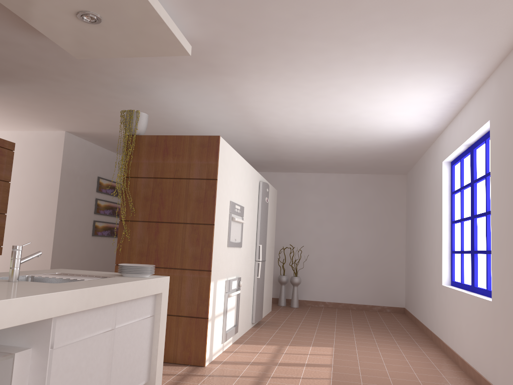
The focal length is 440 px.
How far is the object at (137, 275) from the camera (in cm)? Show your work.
Opposite edges: (121, 273), (153, 274)
Physical size ~ 20.7 cm
Apparent size = sqrt((153 - 121)**2 + (274 - 273)**2) = 32 px
Depth = focal length * physical size / apparent size = 440 * 20.7 / 32 = 284.6 cm
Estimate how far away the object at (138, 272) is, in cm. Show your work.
Opposite edges: (117, 271), (155, 271)
Physical size ~ 24.0 cm
Apparent size = 155 - 117 = 38 px
Depth = focal length * physical size / apparent size = 440 * 24.0 / 38 = 277.9 cm
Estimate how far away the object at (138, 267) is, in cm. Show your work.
Opposite edges: (118, 266), (155, 267)
Physical size ~ 23.7 cm
Apparent size = sqrt((155 - 118)**2 + (267 - 266)**2) = 37 px
Depth = focal length * physical size / apparent size = 440 * 23.7 / 37 = 281.8 cm
